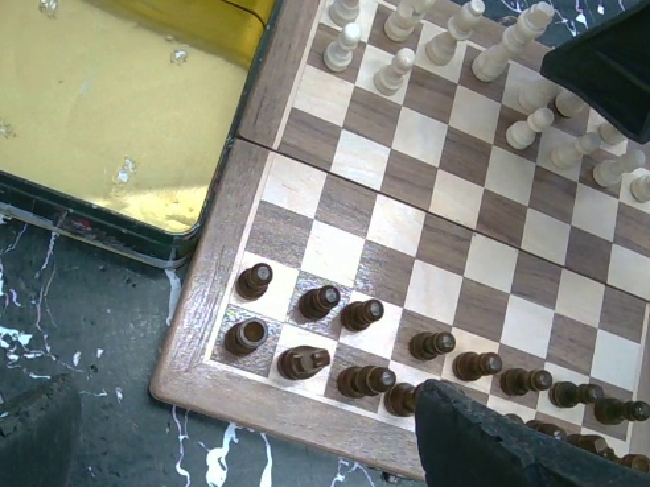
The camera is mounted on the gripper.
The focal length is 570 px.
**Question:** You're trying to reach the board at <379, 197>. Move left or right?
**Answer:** Right

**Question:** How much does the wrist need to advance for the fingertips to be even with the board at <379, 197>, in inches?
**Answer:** 6.9 inches

